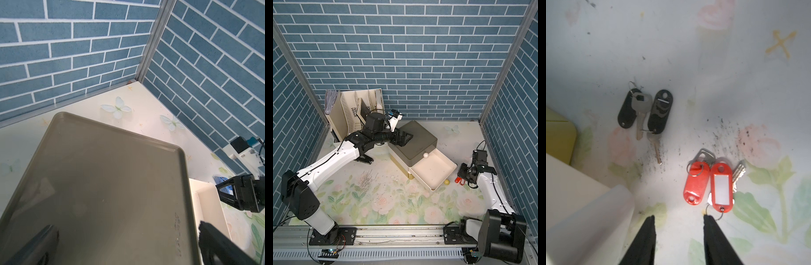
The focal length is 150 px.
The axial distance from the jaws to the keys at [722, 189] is 54 mm.
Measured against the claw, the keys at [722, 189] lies right.
